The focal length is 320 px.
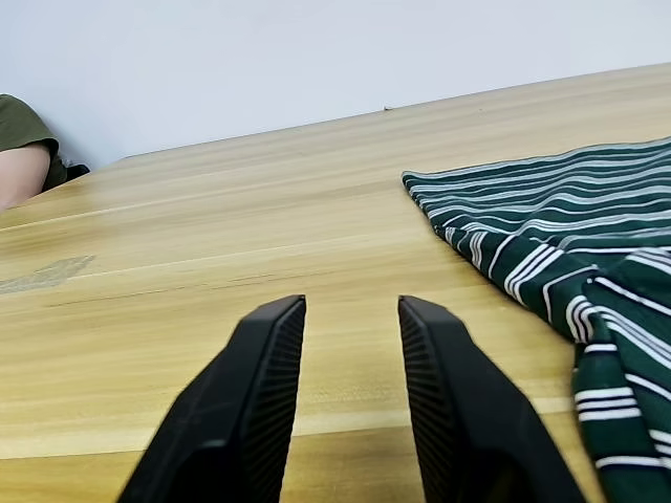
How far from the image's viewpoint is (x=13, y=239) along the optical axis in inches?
15.38

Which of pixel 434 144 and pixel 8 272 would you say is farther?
pixel 434 144

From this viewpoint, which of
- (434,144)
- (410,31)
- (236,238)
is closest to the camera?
(236,238)

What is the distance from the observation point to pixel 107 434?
143mm

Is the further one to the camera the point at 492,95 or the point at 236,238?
the point at 492,95

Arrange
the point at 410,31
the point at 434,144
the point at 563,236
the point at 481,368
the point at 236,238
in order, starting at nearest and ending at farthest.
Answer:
the point at 481,368 → the point at 563,236 → the point at 236,238 → the point at 434,144 → the point at 410,31

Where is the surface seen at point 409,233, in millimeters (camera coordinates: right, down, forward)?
(54, -31, 249)

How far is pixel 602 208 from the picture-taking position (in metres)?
0.22

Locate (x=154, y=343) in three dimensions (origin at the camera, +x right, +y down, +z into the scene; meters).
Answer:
(-0.111, 0.042, 0.190)

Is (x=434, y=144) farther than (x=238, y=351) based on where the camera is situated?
Yes

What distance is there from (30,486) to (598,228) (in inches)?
12.74

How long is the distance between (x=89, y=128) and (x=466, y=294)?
95.8cm

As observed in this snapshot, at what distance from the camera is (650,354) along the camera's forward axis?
11.7cm

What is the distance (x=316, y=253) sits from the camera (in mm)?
247

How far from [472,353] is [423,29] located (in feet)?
2.38

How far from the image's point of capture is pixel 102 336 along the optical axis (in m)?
0.20

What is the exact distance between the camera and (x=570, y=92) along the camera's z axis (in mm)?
527

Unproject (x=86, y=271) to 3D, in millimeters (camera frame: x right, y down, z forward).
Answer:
(-225, -1, 281)

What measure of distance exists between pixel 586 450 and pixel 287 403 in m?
0.11

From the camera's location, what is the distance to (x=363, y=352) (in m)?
0.16

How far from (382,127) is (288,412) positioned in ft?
1.75

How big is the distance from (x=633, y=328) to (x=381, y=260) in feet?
0.45

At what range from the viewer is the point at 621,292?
14.4 centimetres
